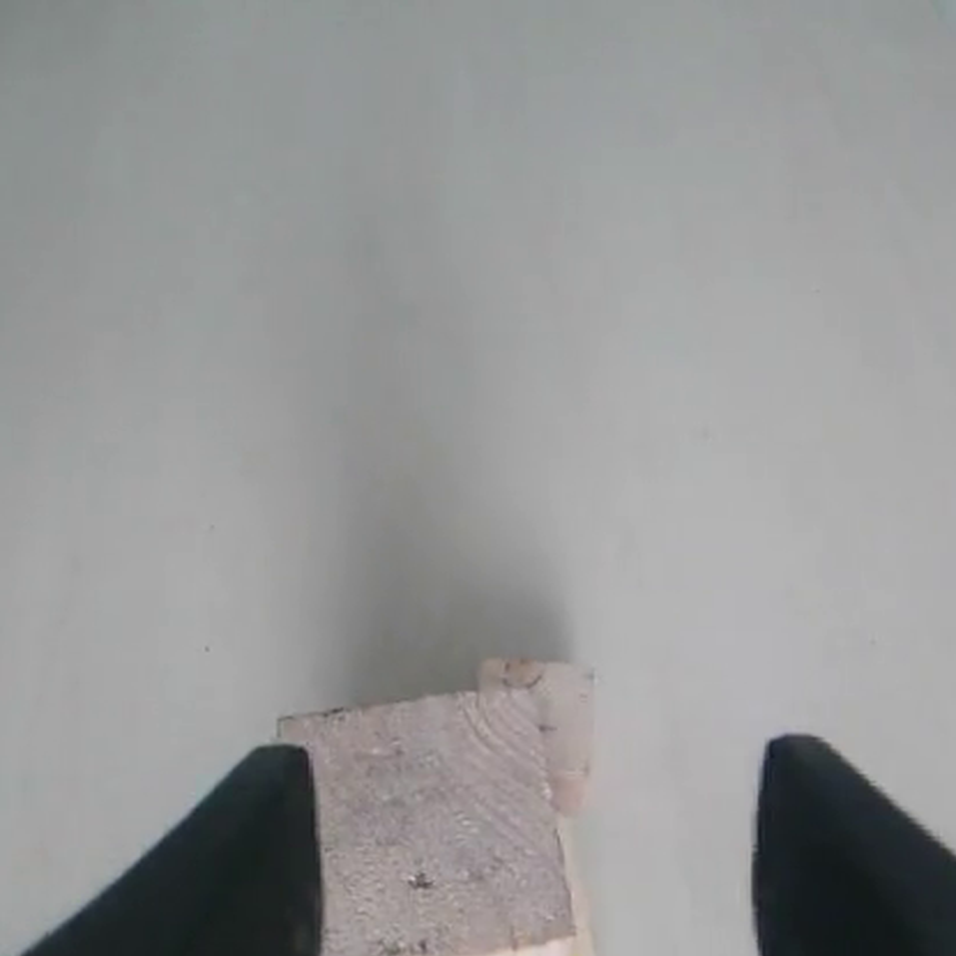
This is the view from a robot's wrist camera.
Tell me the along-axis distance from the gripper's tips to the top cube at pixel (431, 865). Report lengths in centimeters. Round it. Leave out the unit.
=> 6
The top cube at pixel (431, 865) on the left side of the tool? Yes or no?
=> yes
